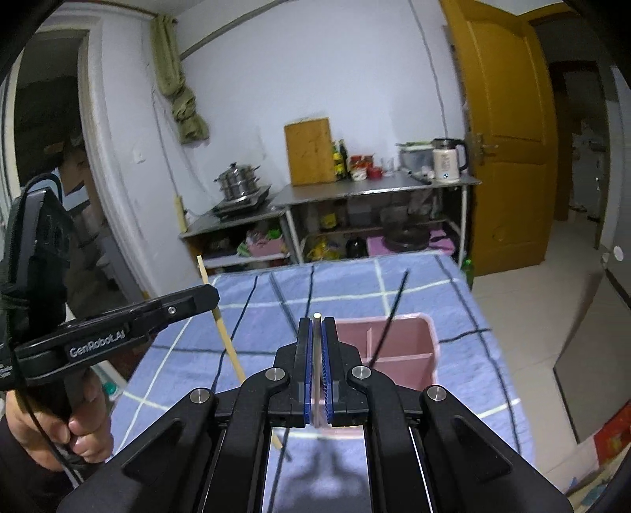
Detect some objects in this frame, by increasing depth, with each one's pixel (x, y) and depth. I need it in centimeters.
pink plastic box: [427, 342], 24.5 cm
white electric kettle: [447, 169], 104.8 cm
green bottle: [467, 268], 128.5 cm
black frying pan: [406, 238], 135.3 cm
stainless steel pot: [237, 182], 135.5 cm
pink plastic box: [267, 248], 138.7 cm
wooden cutting board: [308, 143], 144.3 cm

